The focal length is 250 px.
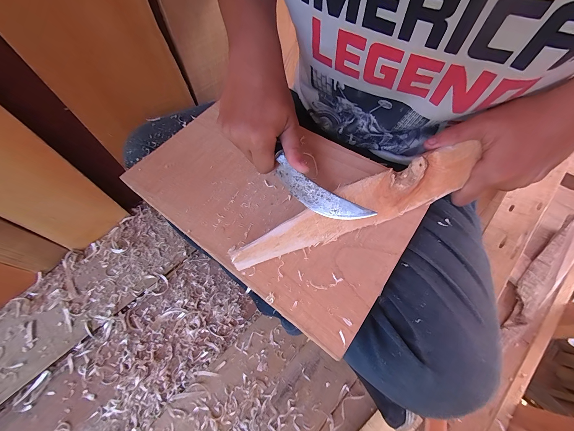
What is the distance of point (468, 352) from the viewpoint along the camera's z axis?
0.671ft

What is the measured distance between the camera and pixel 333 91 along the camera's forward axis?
12.50 inches

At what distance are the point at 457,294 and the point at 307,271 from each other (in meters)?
0.14

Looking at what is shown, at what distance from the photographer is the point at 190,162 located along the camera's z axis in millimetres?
326

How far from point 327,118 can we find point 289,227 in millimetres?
211

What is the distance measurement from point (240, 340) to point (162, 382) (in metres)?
0.13

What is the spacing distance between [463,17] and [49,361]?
682mm

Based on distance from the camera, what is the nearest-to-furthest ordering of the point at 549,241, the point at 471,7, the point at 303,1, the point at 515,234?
1. the point at 471,7
2. the point at 303,1
3. the point at 515,234
4. the point at 549,241

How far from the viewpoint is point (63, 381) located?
1.301 feet

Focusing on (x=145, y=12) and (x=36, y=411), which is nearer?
(x=145, y=12)

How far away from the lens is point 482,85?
0.22 meters

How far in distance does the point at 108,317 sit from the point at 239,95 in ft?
1.44

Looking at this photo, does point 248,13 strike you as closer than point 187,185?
Yes

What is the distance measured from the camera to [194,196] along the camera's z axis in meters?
0.30

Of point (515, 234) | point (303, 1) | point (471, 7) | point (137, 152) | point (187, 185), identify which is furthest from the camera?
point (515, 234)

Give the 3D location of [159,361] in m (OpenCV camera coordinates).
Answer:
(-0.210, 0.239, 0.408)

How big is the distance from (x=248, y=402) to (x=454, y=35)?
0.51 meters

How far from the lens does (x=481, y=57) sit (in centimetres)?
20.2

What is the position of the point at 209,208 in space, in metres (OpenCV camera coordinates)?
(-0.090, -0.008, 0.288)

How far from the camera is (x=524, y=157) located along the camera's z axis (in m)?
0.24

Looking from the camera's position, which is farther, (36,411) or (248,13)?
(36,411)

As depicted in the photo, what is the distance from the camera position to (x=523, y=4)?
16.5 centimetres

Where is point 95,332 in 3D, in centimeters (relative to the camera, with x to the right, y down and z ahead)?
(-33.0, 20.2, 42.7)
